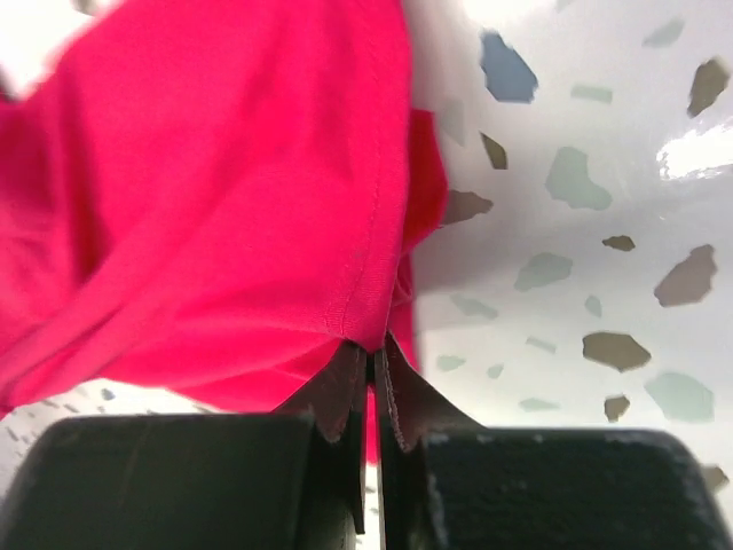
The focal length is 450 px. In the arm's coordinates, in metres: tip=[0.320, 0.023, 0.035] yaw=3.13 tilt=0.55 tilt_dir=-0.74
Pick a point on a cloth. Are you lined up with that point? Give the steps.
Cloth: pixel (222, 178)
Where the gripper would land: (405, 292)
Error right in the picture ≈ -0.074 m
Error up in the picture ≈ 0.038 m
Picture right, in the arm's axes = (cos(yaw), sin(yaw)) = (cos(3.13), sin(3.13)) = (-1.000, 0.012)
Picture up, in the arm's axes = (-sin(yaw), cos(yaw)) = (-0.012, -1.000)
Move = error right * picture right + error up * picture up = -0.074 * (-1.000, 0.012) + 0.038 * (-0.012, -1.000) = (0.074, -0.039) m
Goal = tip + move = (0.320, 0.023) + (0.074, -0.039) = (0.394, -0.016) m
Length of the move = sqrt(0.074^2 + (-0.039)^2) = 0.084 m
Lined up (within 0.02 m)? 0.084 >= 0.02, so no
